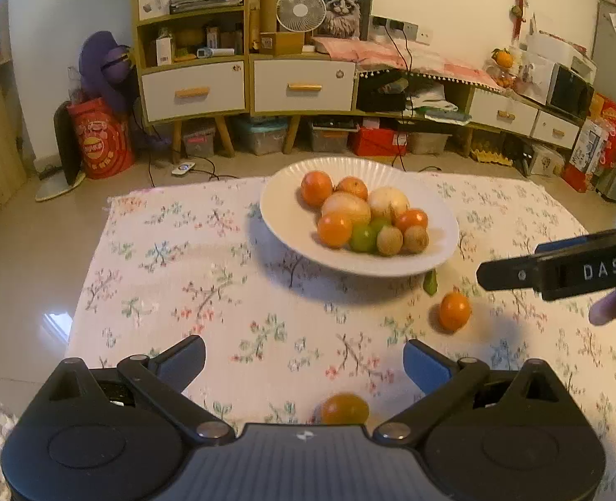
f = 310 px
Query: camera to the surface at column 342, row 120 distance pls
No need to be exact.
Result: 114 cm
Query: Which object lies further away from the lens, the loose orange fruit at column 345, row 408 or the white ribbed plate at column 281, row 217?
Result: the white ribbed plate
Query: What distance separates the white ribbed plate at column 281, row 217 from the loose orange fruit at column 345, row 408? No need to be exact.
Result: 19 cm
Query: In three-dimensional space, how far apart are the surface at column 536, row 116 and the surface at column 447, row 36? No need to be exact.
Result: 60 cm
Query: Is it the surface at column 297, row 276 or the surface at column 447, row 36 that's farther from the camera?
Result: the surface at column 447, row 36
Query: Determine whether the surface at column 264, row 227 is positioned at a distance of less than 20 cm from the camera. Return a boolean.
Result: false
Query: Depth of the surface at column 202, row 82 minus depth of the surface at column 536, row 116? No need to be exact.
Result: -25 cm
